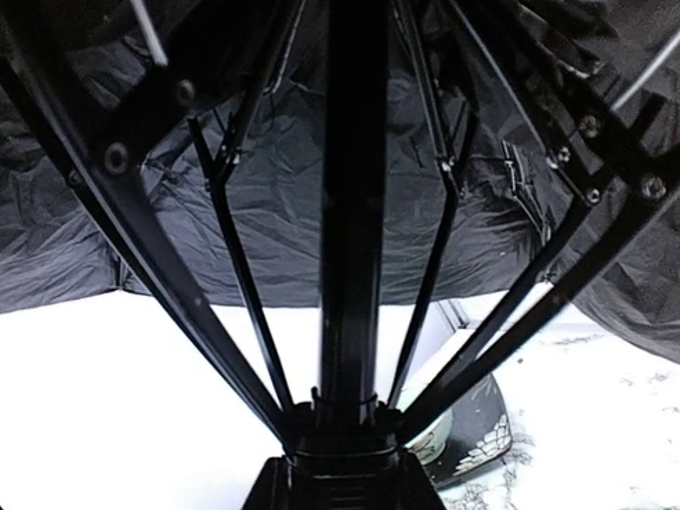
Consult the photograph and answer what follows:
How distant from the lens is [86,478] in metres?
0.557

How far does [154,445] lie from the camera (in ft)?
2.012

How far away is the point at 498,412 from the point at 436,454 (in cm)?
9.3

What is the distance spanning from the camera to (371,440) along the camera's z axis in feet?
0.295

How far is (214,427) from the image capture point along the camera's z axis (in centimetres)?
66.3

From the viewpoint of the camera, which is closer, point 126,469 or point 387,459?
point 387,459

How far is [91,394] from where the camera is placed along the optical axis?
58.0 cm

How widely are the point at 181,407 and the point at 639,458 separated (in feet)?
1.913

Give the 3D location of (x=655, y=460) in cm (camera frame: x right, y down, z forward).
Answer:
(29.1, 19.2, 34.6)

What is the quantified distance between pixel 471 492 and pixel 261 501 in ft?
1.526

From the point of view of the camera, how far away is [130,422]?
602mm

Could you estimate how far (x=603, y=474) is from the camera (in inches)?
14.75

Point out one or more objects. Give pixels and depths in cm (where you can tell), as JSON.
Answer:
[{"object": "black runner", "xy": [343, 459], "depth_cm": 8.8}, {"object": "ribs", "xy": [180, 297]}]

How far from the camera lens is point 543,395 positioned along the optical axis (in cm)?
52.9

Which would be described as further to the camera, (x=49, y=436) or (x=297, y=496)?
(x=49, y=436)

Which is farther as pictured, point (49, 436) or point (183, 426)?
point (183, 426)

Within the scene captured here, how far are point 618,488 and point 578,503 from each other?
40mm

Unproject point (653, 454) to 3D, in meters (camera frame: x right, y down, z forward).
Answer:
(0.293, 0.189, 0.354)
